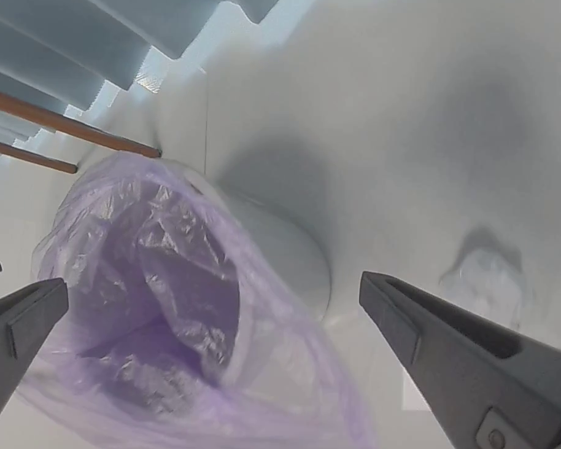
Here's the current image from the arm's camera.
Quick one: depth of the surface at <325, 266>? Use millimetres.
approx. 429 mm

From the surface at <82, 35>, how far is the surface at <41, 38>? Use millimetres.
approx. 84 mm

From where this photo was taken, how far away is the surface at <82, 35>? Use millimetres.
approx. 462 mm

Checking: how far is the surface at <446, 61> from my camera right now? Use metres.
approx. 0.357 m

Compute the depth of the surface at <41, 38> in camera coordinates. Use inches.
approx. 16.1 in

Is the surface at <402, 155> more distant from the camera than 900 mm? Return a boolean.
false

